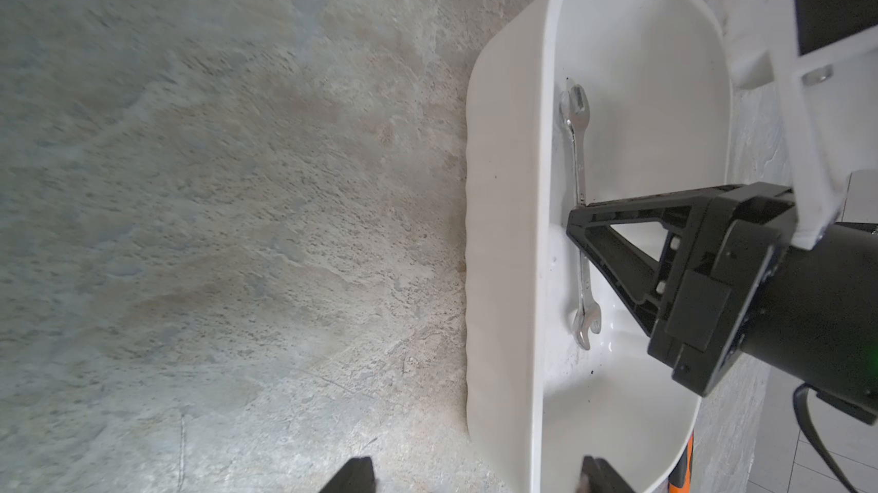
the white storage box at column 618, row 30 forward distance from tips along the gripper's pointing direction = 0.143 m
fingertip move to the larger wrench at column 573, row 106 = 0.052 m to the right / 0.077 m up / 0.151 m forward
sideways and up-down TCP shift to the white storage box at column 618, row 30 = 0.069 m to the right / 0.111 m up
